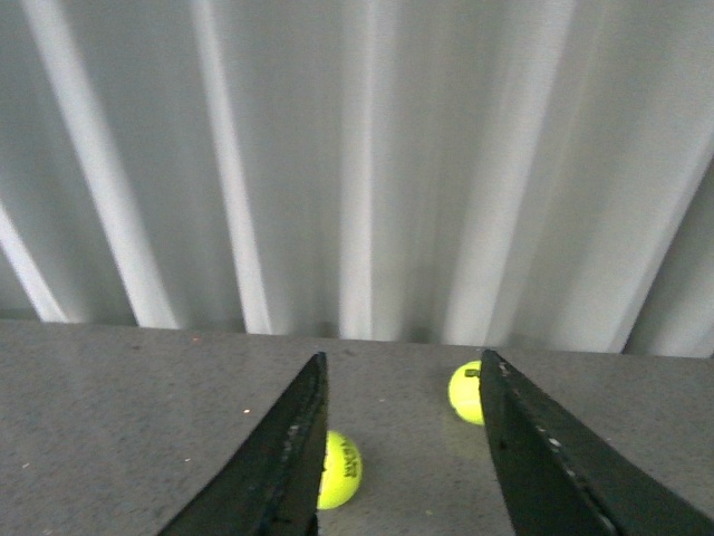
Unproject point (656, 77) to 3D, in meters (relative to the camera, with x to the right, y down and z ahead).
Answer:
(0.280, -0.184, 0.411)

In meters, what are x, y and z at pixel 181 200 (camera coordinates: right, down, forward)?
(-0.210, -0.088, 0.531)

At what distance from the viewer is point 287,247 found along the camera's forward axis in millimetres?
543

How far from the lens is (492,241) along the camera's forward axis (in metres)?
0.513

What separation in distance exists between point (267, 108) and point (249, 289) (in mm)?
228

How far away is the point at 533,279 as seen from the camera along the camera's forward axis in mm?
550

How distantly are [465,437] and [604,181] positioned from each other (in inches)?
12.61

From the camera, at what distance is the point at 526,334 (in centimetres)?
60.2

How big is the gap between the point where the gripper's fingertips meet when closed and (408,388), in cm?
48.0

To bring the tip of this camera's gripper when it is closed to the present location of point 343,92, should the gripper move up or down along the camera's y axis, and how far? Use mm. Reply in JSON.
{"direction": "up", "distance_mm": 200}

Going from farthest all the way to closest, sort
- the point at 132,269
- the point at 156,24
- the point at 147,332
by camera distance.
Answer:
1. the point at 147,332
2. the point at 132,269
3. the point at 156,24

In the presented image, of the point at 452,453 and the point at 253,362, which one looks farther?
the point at 253,362

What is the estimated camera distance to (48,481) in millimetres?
425

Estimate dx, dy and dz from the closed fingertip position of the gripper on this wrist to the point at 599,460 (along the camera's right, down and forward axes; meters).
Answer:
(0.028, 0.007, -0.035)

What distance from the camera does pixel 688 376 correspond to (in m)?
0.607

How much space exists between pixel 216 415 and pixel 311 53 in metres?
0.398

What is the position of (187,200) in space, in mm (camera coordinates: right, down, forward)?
(-202, -89, 533)

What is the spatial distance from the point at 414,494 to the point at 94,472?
31.7 centimetres

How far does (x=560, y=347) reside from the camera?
2.021ft

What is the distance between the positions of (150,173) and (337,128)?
0.219m

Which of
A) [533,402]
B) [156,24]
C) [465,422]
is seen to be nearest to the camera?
[533,402]

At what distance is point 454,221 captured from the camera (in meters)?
0.518

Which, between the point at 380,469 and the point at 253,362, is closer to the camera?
the point at 380,469

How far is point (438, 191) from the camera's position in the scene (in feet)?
1.642

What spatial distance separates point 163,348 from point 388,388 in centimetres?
30.5

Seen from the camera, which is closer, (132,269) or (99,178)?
(99,178)

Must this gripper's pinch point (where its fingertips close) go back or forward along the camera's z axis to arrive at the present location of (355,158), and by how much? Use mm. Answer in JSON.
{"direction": "forward", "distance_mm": 364}
